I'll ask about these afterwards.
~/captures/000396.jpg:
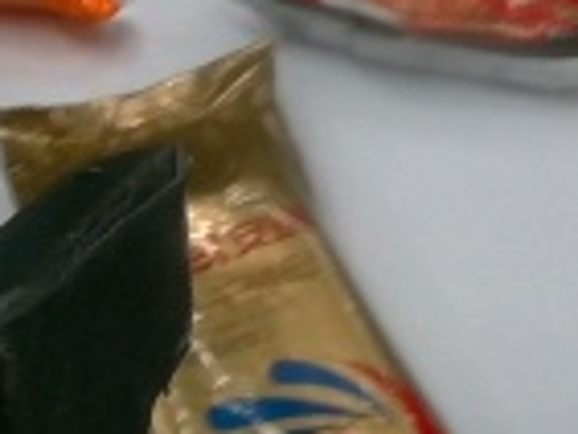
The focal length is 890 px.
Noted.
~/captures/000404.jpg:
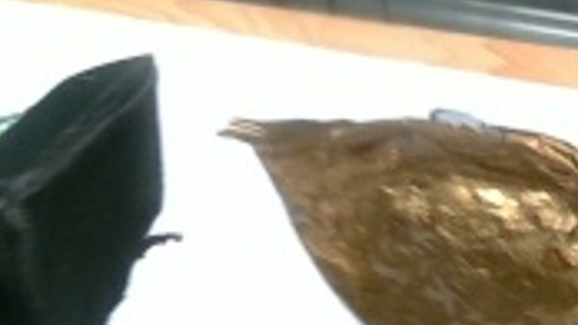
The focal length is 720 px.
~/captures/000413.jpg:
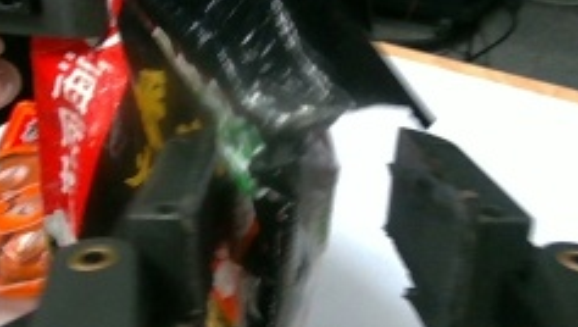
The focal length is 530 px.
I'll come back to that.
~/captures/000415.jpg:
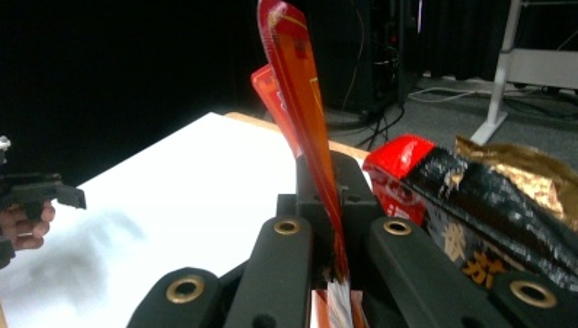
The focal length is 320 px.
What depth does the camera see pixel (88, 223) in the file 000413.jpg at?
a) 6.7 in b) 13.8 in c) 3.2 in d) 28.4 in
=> a
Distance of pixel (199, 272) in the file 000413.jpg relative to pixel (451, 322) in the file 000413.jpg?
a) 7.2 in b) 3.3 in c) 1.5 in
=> c
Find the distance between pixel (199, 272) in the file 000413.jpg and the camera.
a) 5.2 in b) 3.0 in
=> b
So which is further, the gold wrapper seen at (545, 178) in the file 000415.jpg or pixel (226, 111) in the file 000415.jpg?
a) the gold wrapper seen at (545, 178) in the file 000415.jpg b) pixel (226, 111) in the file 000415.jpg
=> b
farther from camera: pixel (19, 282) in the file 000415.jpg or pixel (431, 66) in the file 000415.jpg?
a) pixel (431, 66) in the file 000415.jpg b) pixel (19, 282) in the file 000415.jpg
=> a
